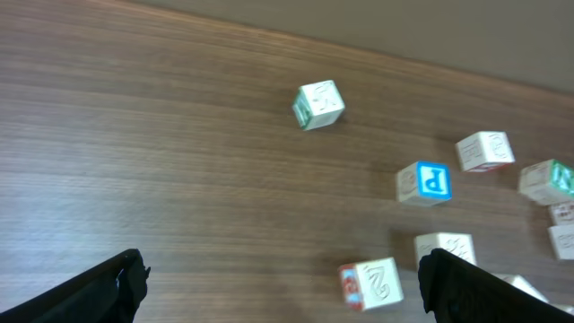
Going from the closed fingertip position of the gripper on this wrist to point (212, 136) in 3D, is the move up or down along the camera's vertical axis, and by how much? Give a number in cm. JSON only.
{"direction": "up", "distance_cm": 5.6}

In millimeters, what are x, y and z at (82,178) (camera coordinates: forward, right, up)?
(216, -154, -12)

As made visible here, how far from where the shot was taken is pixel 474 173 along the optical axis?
0.288 meters

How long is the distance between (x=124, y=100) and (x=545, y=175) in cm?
38.4

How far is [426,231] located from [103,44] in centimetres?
33.3

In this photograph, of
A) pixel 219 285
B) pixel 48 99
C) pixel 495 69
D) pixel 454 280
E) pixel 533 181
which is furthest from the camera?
pixel 495 69

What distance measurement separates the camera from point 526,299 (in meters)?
0.062

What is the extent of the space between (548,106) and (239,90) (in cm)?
36.7

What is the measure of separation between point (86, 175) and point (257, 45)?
19.2 cm

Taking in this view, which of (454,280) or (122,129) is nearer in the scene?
(454,280)

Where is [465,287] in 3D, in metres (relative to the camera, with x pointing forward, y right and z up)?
(0.077, 0.047, -0.033)

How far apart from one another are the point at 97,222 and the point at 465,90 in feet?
1.251

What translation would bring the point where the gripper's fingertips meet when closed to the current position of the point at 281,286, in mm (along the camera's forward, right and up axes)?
(120, -4, -58)

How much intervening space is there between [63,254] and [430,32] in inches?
14.52

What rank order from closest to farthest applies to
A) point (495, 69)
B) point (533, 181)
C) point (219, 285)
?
point (219, 285), point (533, 181), point (495, 69)

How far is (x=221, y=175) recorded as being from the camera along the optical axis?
0.237 metres

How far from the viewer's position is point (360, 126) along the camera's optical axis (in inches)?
11.09

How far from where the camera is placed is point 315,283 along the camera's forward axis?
0.221m

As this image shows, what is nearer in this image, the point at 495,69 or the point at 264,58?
the point at 264,58

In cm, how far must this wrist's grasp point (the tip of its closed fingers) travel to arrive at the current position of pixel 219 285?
13.4

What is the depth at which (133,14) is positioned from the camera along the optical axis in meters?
0.277

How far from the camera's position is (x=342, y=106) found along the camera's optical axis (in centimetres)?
24.7

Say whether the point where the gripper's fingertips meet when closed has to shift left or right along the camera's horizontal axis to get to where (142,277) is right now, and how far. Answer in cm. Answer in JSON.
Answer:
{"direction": "left", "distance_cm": 4.7}

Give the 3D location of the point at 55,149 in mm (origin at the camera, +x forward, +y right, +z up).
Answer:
(219, -178, 10)

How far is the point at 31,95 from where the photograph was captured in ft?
0.757

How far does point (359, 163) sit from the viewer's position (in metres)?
0.266

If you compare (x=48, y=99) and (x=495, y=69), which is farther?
(x=495, y=69)
